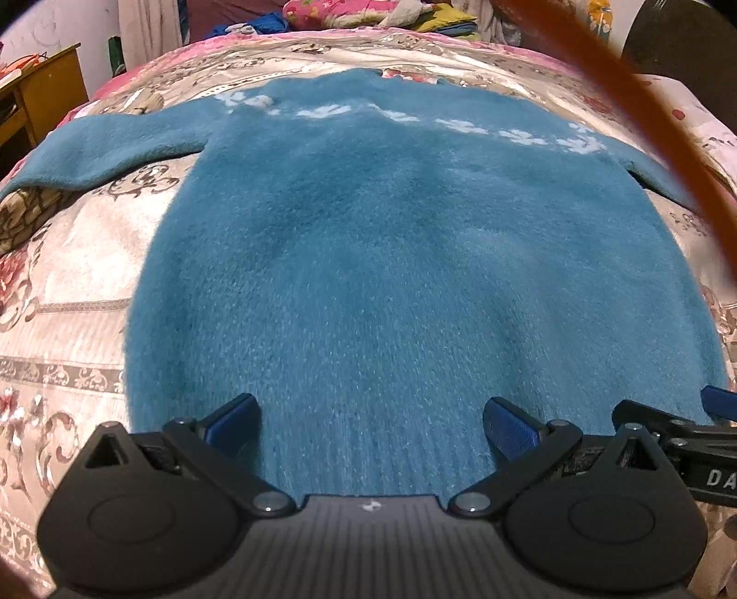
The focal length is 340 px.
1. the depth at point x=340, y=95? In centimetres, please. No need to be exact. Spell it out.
Thirty-three centimetres
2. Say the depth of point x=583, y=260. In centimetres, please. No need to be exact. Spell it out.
Nineteen centimetres
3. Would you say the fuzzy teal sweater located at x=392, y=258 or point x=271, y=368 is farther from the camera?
The fuzzy teal sweater located at x=392, y=258
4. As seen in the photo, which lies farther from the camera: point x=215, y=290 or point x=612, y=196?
Point x=612, y=196
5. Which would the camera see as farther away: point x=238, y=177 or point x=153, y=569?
Point x=238, y=177
